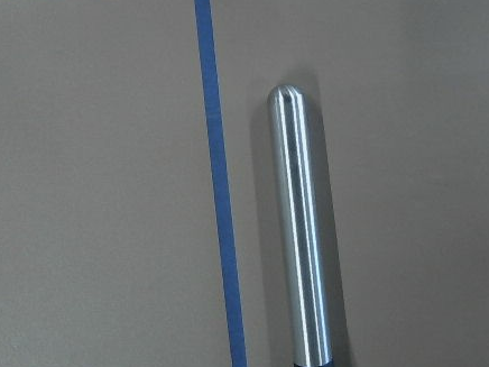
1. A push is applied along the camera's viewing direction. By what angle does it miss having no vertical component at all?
Around 83 degrees.
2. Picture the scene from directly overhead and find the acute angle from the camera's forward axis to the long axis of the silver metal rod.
Around 10 degrees.
